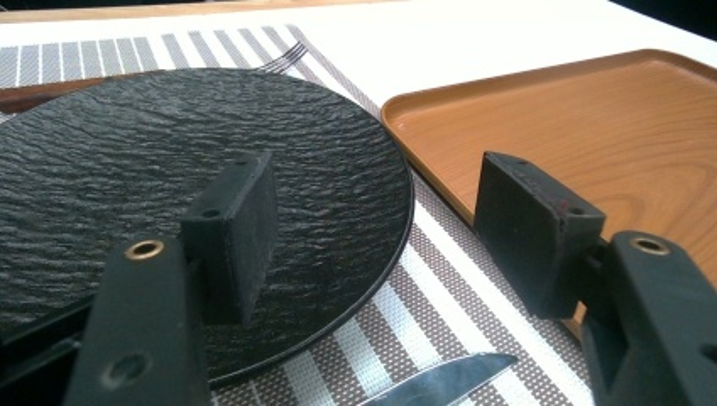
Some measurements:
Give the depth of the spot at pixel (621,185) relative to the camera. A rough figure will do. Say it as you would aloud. twenty-four centimetres
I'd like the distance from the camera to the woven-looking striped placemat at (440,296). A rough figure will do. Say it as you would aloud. eighteen centimetres
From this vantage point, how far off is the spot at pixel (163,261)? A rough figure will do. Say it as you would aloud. seven centimetres
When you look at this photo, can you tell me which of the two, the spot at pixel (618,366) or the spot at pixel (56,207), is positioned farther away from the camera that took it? the spot at pixel (56,207)
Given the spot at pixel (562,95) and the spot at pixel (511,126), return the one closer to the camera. the spot at pixel (511,126)
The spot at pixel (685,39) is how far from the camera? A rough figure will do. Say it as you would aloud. fifty-two centimetres
